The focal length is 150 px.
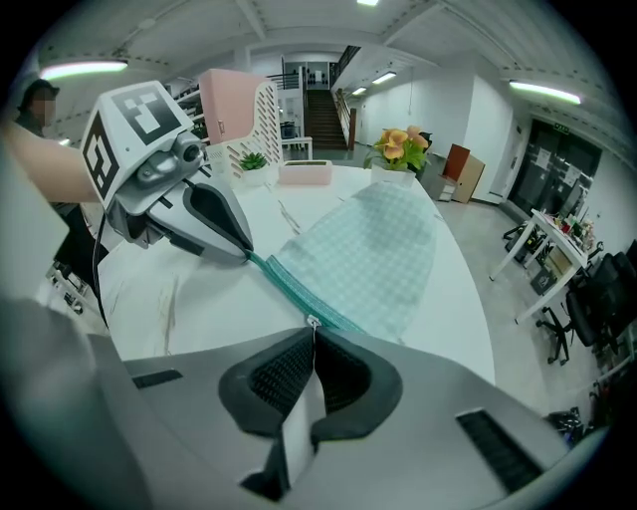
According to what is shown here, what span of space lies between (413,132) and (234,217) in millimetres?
312

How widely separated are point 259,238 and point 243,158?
322 millimetres

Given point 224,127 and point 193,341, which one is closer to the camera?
point 193,341

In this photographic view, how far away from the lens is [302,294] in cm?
13.0

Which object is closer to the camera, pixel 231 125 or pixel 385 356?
pixel 385 356

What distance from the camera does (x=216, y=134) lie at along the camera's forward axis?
283mm

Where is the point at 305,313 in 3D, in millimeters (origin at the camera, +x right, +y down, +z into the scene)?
(-10, 53, 125)

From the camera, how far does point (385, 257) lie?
14.5cm

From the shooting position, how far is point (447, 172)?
2.004 meters

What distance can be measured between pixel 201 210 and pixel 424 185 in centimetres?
334.1

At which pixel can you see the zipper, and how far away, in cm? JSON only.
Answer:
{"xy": [290, 290], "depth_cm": 13.0}

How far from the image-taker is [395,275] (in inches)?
5.32

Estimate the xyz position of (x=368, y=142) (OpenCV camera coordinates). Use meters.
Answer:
(1.533, -3.217, 3.722)

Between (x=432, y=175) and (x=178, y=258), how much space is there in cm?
331.7

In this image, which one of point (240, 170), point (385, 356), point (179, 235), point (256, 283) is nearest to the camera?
point (385, 356)

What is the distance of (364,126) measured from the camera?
358.6 cm

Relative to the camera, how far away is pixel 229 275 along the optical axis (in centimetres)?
15.5

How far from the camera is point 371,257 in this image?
147mm
